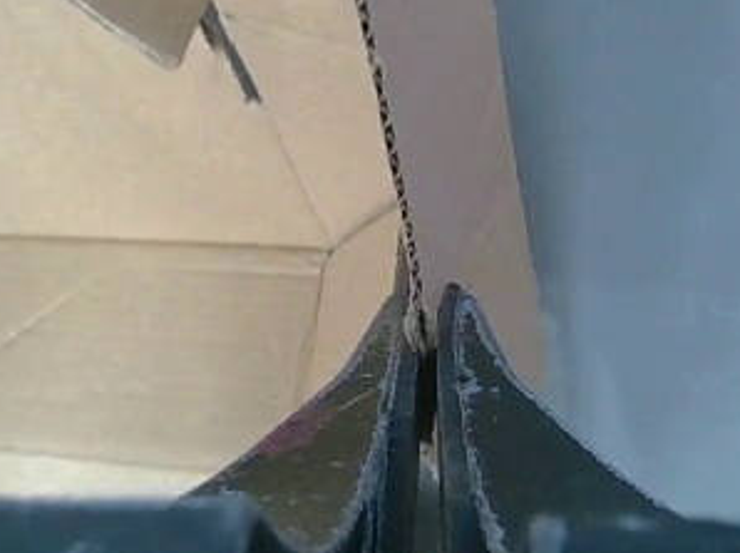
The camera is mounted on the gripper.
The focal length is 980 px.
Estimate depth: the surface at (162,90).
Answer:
It's roughly 23.4 cm from the lens.
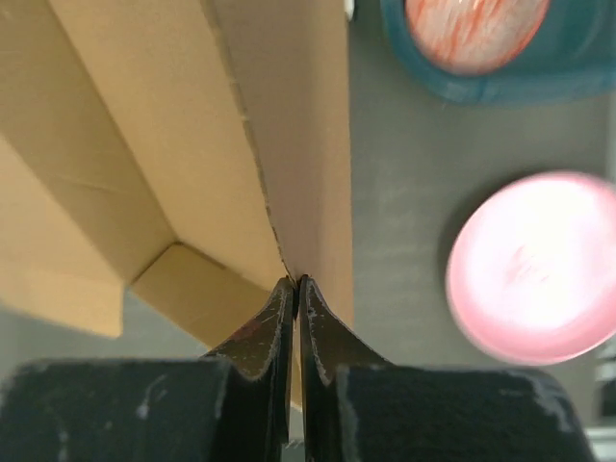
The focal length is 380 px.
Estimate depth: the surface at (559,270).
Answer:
It's roughly 40.2 cm from the lens.
